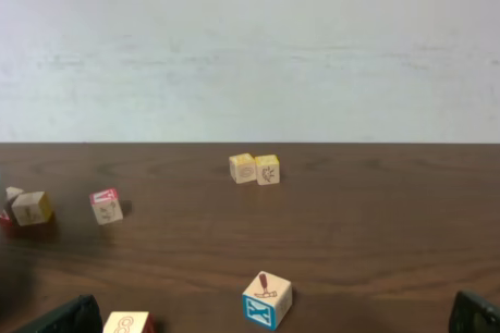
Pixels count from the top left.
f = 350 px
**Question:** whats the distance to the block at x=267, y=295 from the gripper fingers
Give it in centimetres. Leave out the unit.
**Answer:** 19.2

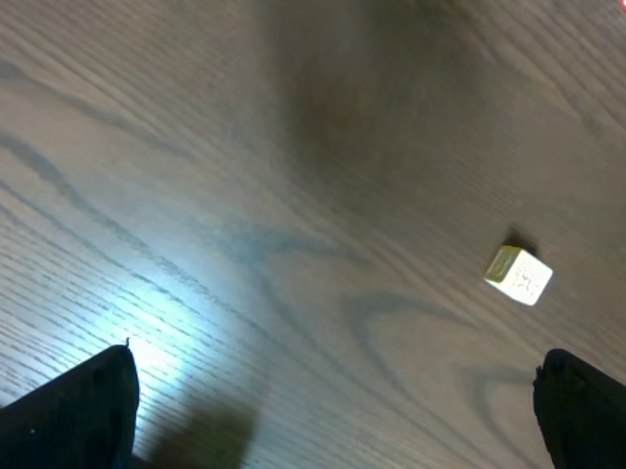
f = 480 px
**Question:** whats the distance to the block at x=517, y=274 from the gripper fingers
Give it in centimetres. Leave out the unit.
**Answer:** 27.6

